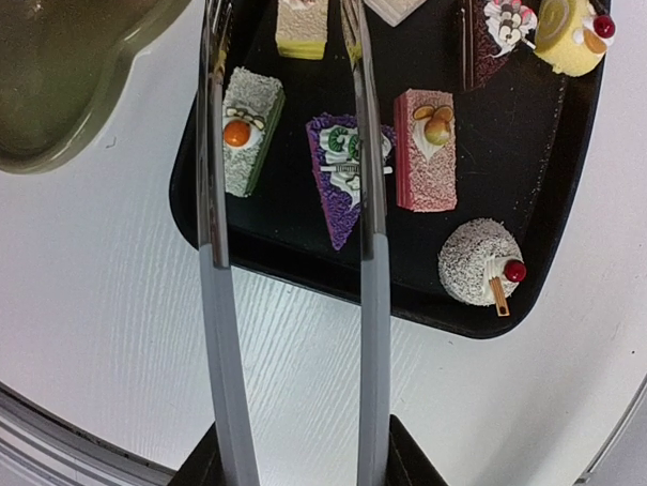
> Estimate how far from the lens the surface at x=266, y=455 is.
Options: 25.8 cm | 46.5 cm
25.8 cm
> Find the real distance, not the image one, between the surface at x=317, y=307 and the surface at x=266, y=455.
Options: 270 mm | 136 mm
136 mm
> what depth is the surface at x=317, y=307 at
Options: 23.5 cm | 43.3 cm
23.5 cm
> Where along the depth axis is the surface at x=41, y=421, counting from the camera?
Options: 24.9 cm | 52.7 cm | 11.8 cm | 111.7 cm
24.9 cm
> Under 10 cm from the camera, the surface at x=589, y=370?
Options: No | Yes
No
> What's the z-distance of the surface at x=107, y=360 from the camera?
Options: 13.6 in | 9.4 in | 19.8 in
9.4 in
